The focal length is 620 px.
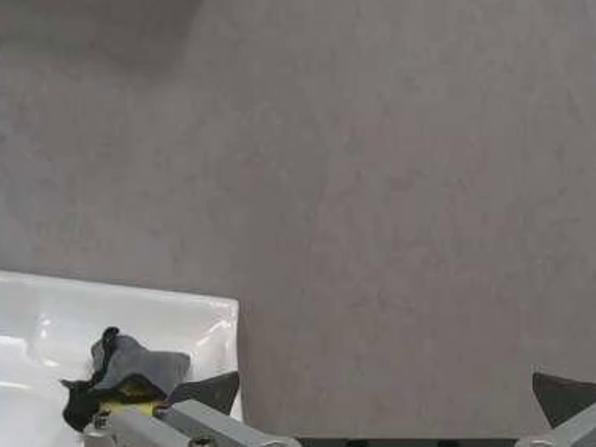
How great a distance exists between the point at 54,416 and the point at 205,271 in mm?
234

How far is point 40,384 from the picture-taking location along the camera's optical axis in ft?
2.108

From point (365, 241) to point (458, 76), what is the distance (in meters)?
0.234

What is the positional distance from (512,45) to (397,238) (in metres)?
0.279

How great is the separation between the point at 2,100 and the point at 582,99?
687mm

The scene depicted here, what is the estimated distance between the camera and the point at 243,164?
29.06 inches

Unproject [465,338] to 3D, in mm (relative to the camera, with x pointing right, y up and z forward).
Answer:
(230, -158, 831)

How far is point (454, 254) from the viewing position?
80.0 cm

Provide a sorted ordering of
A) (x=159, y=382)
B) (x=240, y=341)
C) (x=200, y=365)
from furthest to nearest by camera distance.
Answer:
1. (x=240, y=341)
2. (x=200, y=365)
3. (x=159, y=382)

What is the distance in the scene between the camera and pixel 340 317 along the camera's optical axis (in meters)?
0.800

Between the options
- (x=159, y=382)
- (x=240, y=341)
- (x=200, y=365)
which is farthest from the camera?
(x=240, y=341)

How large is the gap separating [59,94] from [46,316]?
0.800 feet

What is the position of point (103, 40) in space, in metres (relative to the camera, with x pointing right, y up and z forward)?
(-0.206, 0.196, 0.687)

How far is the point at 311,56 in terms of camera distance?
2.360ft

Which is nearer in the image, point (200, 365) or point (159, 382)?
point (159, 382)

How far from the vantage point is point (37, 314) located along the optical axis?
71.1 cm

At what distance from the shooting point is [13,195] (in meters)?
0.711

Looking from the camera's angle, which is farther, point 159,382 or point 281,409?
point 281,409

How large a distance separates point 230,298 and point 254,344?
7.0 centimetres

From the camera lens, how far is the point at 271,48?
712 mm

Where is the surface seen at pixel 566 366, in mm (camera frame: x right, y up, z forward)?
(392, -210, 865)

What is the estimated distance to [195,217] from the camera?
74.5cm
